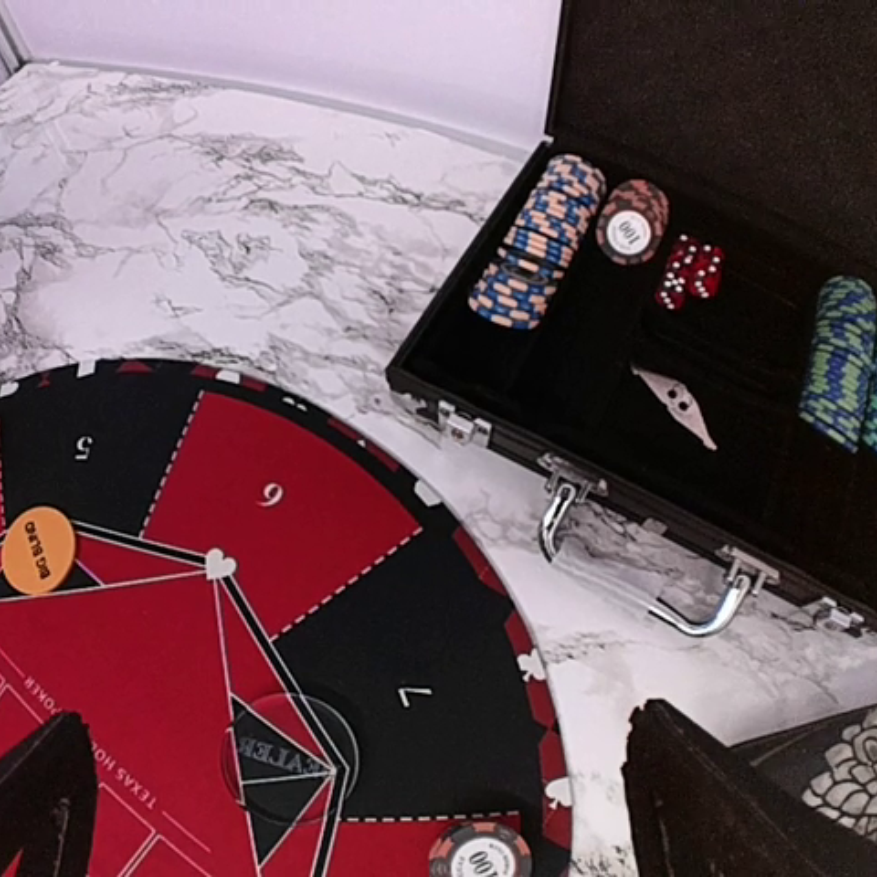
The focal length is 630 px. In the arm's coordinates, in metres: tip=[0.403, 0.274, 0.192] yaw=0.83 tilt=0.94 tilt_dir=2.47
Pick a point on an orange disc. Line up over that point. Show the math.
Orange disc: at (39, 539)
Where the gripper would land: (397, 742)
Offset right in the picture ≈ -0.188 m
Offset up in the picture ≈ 0.096 m
Picture right, in the arm's axes = (cos(yaw), sin(yaw)) = (cos(0.83), sin(0.83)) = (0.675, 0.738)
Picture up, in the arm's axes = (-sin(yaw), cos(yaw)) = (-0.738, 0.675)
Move = offset right × picture right + offset up × picture up = -0.188 × (0.675, 0.738) + 0.096 × (-0.738, 0.675) = (-0.198, -0.074) m
New position = tip + move = (0.403, 0.274) + (-0.198, -0.074) = (0.205, 0.200) m
Distance to move = √((-0.198)² + (-0.074)²) = 0.211 m
Lined up to begin with (within 0.02 m)? 0.211 ≥ 0.02, so no
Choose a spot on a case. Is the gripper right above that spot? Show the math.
Case: at (792, 126)
Where the gripper would land: (397, 742)
Offset right in the picture ≈ 0.237 m
Offset up in the picture ≈ 0.272 m
Picture right, in the arm's axes = (cos(yaw), sin(yaw)) = (cos(0.83), sin(0.83)) = (0.675, 0.738)
Picture up, in the arm's axes = (-sin(yaw), cos(yaw)) = (-0.738, 0.675)
Move = offset right × picture right + offset up × picture up = 0.237 × (0.675, 0.738) + 0.272 × (-0.738, 0.675) = (-0.041, 0.359) m
New position = tip + move = (0.403, 0.274) + (-0.041, 0.359) = (0.362, 0.633) m
Distance to move = √((-0.041)² + 0.359²) = 0.361 m
Lined up (within 0.02 m)? 0.361 ≥ 0.02, so no
